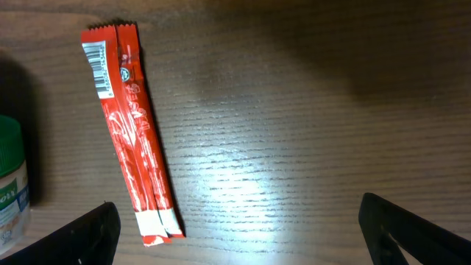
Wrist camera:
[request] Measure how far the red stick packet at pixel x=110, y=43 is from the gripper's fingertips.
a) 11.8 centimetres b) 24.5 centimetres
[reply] a
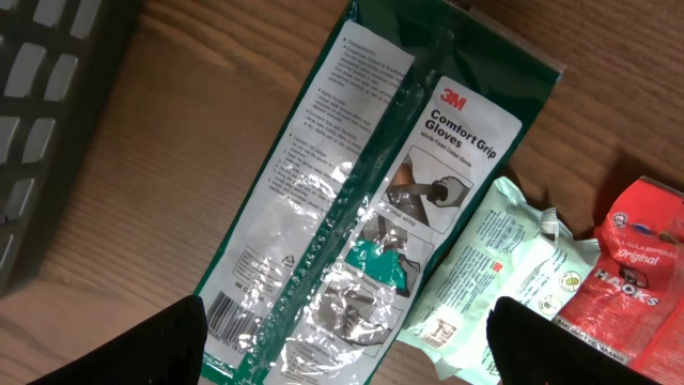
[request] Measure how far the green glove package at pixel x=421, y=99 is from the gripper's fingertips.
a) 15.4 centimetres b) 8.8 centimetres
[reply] a
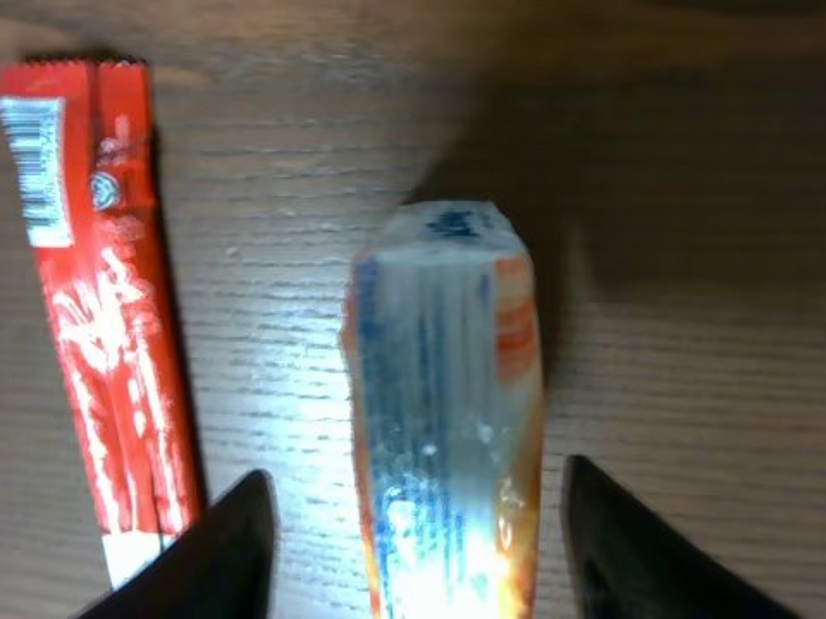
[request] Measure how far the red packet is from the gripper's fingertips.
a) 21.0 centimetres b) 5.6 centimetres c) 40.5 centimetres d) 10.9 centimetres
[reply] d
